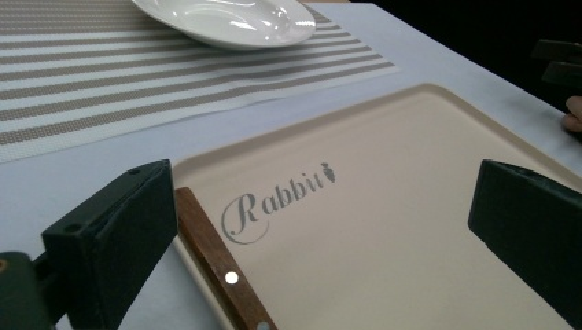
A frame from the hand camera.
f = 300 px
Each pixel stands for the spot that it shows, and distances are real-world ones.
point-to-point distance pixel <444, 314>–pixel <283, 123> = 184 mm
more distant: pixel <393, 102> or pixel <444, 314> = pixel <393, 102>
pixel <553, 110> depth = 475 mm
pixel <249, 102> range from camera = 275 mm
